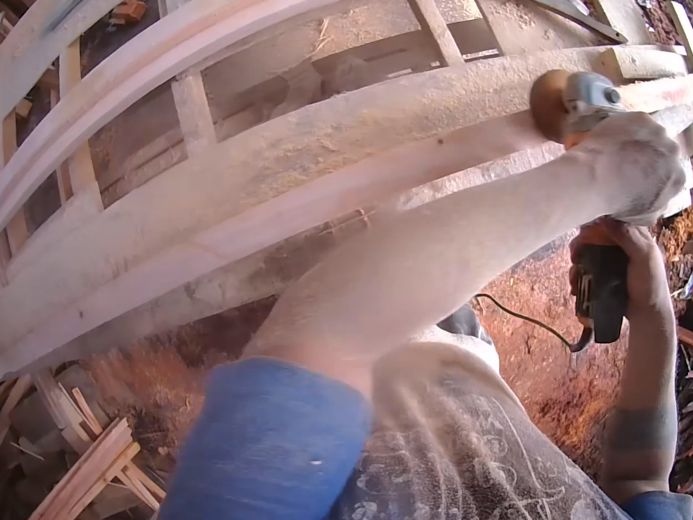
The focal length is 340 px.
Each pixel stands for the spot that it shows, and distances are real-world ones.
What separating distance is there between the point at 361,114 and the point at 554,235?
0.989ft

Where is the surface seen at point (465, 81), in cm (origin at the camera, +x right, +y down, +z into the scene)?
(15.5, -24.3, 39.8)

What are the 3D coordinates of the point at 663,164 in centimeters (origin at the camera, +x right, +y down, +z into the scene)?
(24.8, -7.6, 17.4)

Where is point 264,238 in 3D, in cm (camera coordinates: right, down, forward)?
(-8.2, -2.0, 33.1)

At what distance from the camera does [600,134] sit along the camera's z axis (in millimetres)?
197

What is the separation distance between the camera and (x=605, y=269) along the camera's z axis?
0.252 m

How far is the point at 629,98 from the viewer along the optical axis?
0.299 metres

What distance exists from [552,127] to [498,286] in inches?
43.31

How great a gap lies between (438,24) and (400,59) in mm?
260

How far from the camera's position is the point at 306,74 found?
29.74 inches

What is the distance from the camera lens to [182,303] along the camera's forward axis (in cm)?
46.4

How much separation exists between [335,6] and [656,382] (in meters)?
0.655

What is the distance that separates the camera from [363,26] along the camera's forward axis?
113.7 centimetres

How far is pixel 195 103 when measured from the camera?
1.551ft

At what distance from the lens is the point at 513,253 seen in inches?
7.70

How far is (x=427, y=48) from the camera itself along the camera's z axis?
2.129 ft
